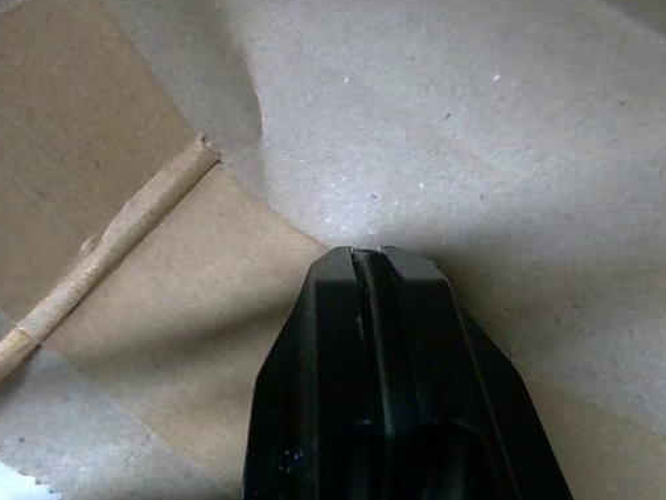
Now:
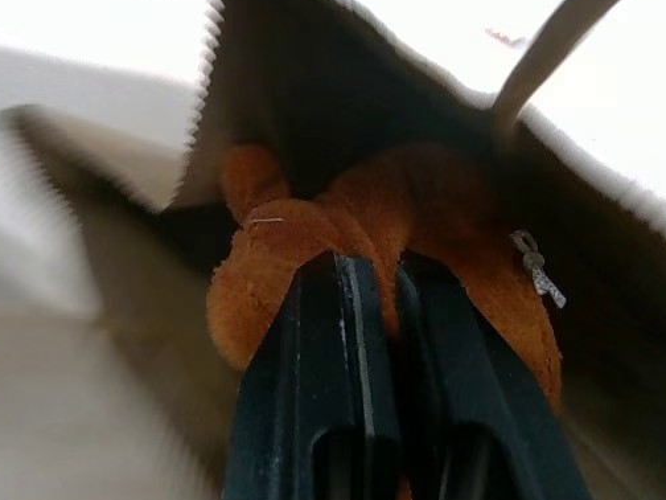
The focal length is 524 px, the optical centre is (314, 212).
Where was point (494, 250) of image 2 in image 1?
moved
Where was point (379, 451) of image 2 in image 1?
on the gripper
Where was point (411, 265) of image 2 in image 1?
on the gripper
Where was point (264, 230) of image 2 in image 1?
moved
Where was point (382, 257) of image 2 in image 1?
moved
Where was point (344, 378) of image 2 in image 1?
on the gripper
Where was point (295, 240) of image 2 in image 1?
moved
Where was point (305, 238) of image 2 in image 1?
moved
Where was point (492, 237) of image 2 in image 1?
moved
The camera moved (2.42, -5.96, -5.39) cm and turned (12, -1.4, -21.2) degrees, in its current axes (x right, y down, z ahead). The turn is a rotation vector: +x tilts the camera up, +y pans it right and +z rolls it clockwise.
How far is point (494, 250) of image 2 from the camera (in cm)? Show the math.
In image 1: it moved, so can't triangulate
Depth by eye ≈ 10.4 cm
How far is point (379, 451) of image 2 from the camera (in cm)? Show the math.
In image 1: it moves with the camera, so can't triangulate
Depth by eye ≈ 5.8 cm
